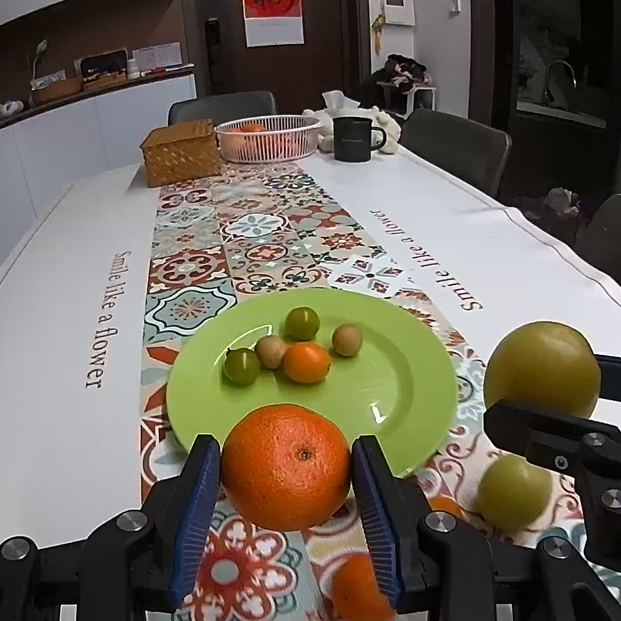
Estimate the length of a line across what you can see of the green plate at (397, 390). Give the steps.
True size: about 21.7 cm
Edges: (177, 357), (456, 394)
Size in pixels = sqrt((456 - 177)^2 + (394 - 357)^2) = 281 px
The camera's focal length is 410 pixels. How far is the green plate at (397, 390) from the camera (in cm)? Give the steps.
Distance = focal length * true size / size in pixels = 410 * 21.7 / 281 = 31.7 cm
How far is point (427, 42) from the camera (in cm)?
163.4
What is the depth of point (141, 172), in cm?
88.8
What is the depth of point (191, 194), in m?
0.699
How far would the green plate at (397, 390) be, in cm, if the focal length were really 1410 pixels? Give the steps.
Distance = focal length * true size / size in pixels = 1410 * 21.7 / 281 = 108.9 cm
